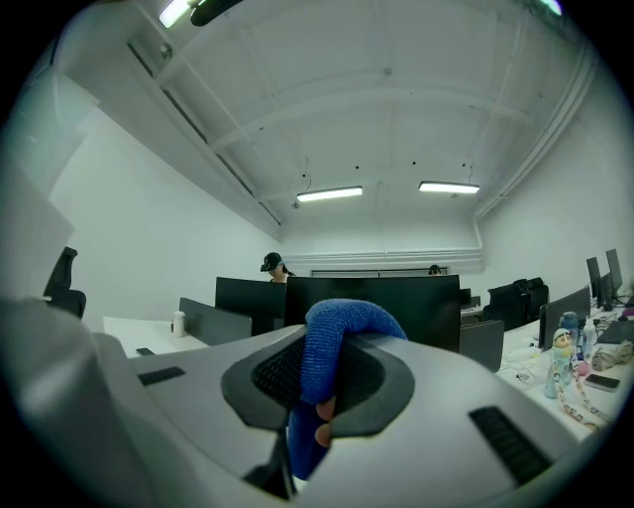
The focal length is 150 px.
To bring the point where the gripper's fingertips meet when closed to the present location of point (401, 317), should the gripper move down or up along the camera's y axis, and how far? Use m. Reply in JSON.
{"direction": "down", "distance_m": 0.150}

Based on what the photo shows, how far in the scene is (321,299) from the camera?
501mm

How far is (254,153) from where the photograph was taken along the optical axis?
2.364m

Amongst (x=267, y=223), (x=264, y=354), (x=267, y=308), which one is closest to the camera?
(x=264, y=354)

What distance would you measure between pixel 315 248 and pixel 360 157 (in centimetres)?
228.1

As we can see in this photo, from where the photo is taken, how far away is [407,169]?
239.7 centimetres

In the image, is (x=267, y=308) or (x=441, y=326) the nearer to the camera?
(x=441, y=326)

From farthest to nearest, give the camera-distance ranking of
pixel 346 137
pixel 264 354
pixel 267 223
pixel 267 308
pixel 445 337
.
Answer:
pixel 267 223, pixel 346 137, pixel 267 308, pixel 445 337, pixel 264 354

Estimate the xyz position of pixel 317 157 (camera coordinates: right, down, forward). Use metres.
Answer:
(-0.062, -1.732, 2.456)

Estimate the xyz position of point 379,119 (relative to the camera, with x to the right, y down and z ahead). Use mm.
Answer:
(873, -1971, 1702)

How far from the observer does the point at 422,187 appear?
2059mm

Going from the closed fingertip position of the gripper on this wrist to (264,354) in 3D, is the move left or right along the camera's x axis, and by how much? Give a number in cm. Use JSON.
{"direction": "left", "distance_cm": 2.1}

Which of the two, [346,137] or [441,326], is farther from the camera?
[346,137]

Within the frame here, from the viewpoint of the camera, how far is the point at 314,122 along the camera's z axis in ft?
6.107

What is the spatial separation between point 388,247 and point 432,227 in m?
1.179

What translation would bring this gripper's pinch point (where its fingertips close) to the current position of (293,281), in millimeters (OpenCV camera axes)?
(-94, 54, 441)

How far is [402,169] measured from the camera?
2417 mm

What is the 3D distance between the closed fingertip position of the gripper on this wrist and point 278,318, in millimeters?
867

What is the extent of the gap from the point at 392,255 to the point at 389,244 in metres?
0.310

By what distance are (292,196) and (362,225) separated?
1803 mm

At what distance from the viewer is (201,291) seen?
68.54 inches

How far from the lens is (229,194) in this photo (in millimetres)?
2513

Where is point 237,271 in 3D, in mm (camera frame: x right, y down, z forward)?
(-1485, 331, 2452)

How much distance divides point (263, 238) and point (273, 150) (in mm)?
1887

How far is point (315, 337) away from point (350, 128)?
107.44 inches

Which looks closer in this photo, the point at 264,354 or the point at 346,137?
the point at 264,354

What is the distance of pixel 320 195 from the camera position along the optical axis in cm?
254.0
